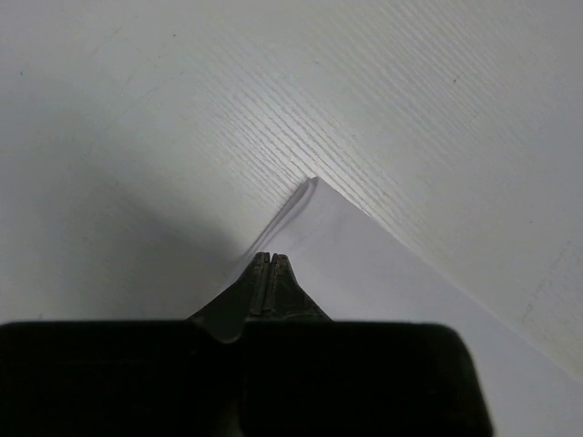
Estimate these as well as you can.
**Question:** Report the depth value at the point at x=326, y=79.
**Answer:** Approx. 20.2 cm.

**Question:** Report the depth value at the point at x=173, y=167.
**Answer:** Approx. 19.3 cm.

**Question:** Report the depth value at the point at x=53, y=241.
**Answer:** Approx. 18.6 cm.

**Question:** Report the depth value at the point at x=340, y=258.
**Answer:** Approx. 21.4 cm.

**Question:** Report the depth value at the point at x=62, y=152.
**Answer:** Approx. 18.3 cm.

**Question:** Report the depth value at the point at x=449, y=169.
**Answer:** Approx. 22.1 cm.

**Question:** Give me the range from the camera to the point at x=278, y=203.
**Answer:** Approx. 20.5 cm.

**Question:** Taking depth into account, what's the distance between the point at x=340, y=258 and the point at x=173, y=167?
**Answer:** Approx. 10.9 cm.

